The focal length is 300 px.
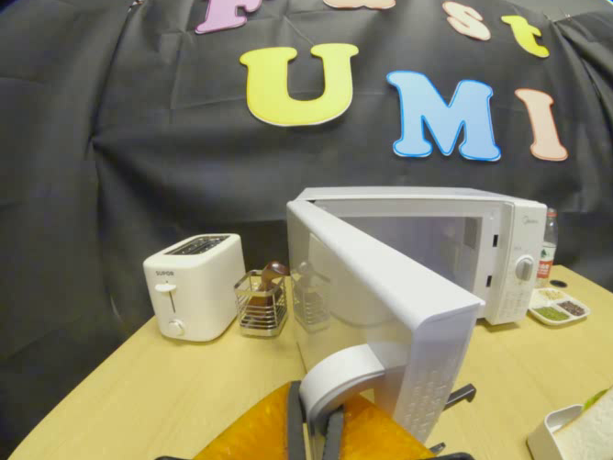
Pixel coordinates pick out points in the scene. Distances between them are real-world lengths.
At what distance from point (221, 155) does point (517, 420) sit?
0.913 m

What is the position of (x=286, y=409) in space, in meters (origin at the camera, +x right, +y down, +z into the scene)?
(-0.009, 0.088, 0.105)

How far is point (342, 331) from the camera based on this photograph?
16.8cm

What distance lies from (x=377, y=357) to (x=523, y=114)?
107.8cm

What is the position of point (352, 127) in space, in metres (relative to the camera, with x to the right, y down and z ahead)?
(0.128, -0.329, 0.772)

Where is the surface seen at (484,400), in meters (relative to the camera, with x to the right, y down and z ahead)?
(0.245, 0.257, 0.278)

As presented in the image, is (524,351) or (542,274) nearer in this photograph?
(524,351)

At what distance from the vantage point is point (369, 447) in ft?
0.244

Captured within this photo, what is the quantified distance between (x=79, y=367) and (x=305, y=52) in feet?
4.128

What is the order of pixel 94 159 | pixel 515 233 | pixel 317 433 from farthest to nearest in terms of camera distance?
pixel 94 159 → pixel 515 233 → pixel 317 433

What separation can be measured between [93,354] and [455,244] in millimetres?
1033

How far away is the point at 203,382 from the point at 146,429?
13.2cm

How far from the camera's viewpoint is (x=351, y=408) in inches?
4.13

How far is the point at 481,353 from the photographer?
0.393m

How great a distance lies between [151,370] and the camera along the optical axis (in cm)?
38.7

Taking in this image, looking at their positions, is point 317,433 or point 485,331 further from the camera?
point 485,331

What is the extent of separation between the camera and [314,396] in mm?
108

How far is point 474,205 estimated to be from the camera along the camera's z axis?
0.424 m

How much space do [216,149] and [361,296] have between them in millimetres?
762

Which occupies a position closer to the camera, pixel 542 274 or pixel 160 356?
pixel 160 356

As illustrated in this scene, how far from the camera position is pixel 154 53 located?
0.731m

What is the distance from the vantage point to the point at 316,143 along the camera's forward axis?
2.559 feet

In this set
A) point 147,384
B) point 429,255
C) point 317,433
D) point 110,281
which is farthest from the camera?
point 110,281
